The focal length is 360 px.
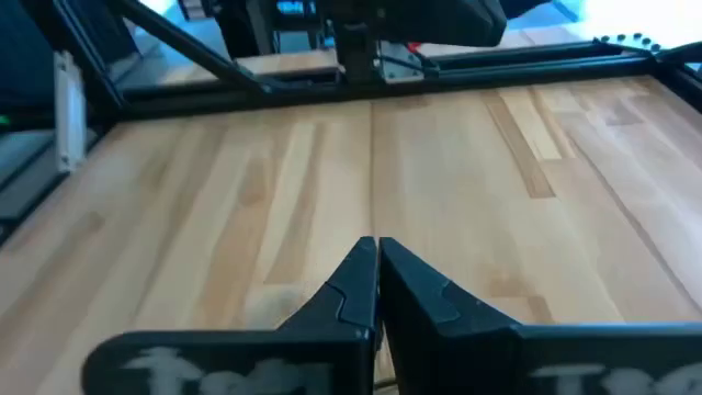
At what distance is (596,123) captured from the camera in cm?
38.0

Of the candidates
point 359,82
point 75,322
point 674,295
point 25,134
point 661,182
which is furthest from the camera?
point 25,134

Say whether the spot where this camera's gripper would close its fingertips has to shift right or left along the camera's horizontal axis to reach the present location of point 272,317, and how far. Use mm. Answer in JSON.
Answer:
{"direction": "left", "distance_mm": 67}

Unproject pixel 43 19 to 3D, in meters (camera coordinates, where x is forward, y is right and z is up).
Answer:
(0.415, -0.359, 0.205)

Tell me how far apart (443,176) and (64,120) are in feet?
1.530

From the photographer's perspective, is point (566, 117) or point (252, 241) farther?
point (566, 117)

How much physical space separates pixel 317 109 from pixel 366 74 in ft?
0.259

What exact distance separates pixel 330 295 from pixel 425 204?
26.8 cm

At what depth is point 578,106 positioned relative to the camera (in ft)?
1.335

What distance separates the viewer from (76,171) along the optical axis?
439mm

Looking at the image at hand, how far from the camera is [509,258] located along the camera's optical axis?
0.274m

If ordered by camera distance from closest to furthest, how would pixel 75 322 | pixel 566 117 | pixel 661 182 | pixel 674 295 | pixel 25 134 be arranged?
pixel 674 295, pixel 75 322, pixel 661 182, pixel 566 117, pixel 25 134

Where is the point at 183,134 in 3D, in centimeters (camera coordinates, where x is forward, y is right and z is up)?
(47.1, -21.9, 7.9)

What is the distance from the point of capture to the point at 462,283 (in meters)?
0.265

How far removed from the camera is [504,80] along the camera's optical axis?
0.454 metres

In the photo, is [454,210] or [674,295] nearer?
[674,295]

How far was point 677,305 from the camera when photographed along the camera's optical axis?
0.233m

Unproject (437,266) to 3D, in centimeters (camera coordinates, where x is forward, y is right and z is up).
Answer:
(27.8, 6.9, -5.6)

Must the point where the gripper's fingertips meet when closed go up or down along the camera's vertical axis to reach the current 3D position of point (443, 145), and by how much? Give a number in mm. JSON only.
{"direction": "up", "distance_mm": 71}

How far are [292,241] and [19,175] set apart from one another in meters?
0.394

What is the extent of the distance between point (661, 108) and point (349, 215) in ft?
1.196

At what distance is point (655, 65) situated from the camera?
0.426m

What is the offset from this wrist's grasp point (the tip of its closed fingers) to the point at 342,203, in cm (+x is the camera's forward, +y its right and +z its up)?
(23.2, -1.7, 0.9)

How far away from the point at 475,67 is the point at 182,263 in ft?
1.396

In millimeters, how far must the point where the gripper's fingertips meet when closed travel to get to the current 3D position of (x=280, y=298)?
188

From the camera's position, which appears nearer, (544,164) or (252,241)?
(252,241)

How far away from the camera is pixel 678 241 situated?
0.266m
